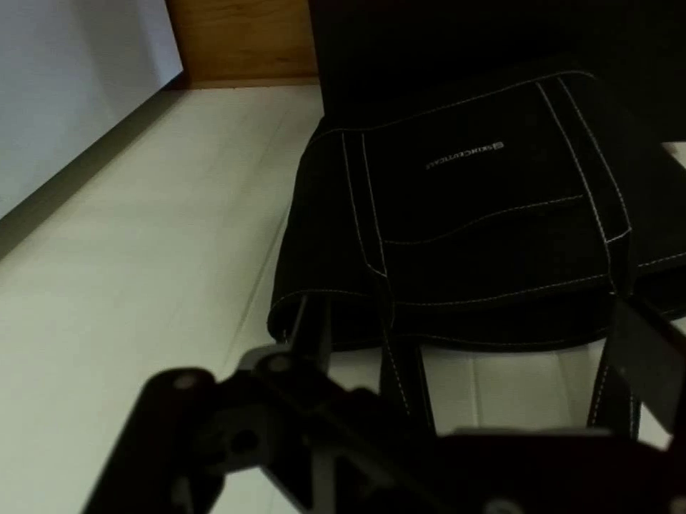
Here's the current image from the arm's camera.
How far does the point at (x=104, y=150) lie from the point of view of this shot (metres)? ~1.037 m.
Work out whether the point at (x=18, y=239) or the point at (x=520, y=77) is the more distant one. The point at (x=18, y=239).
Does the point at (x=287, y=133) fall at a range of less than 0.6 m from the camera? No.
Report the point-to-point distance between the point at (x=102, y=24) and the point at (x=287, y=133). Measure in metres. ~0.361 m.
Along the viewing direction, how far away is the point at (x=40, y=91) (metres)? ~0.798 m.
